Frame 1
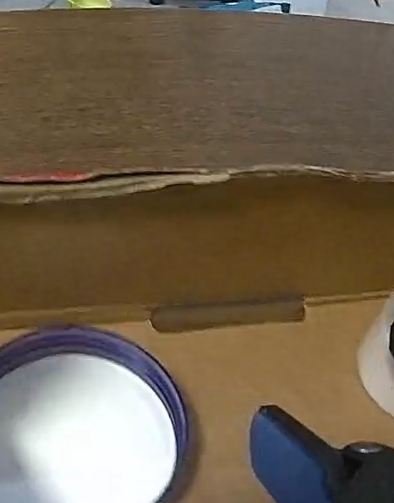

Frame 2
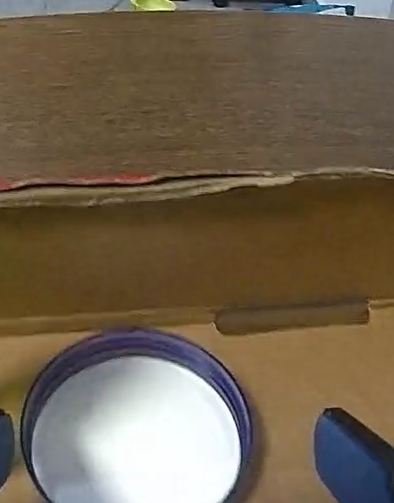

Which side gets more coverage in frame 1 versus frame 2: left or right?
right
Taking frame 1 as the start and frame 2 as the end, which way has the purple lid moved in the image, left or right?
right
